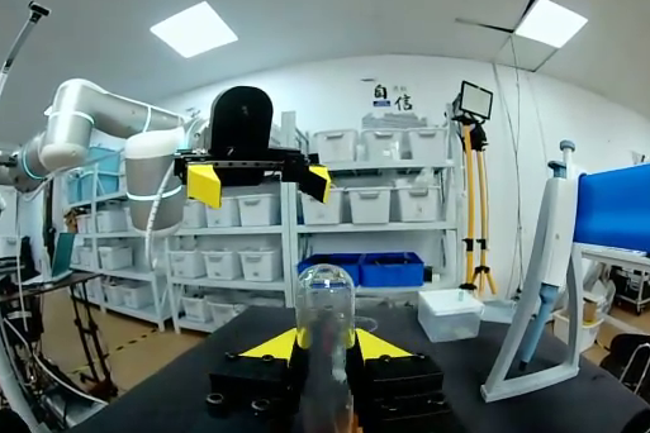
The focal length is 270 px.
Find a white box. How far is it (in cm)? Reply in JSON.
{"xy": [369, 201], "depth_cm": 167.3}
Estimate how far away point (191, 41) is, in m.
1.647
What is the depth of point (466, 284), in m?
1.532
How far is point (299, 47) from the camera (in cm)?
206.7
